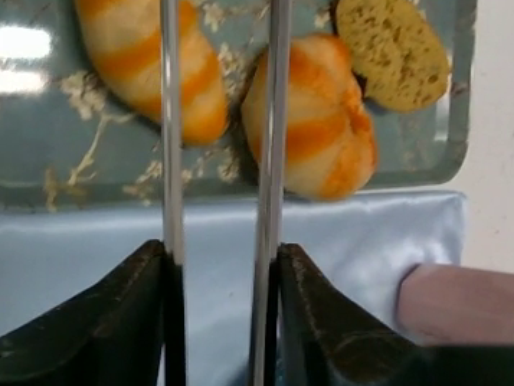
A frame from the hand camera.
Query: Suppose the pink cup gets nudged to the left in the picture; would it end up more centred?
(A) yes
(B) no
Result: A
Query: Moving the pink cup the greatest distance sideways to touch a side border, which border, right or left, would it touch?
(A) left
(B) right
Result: A
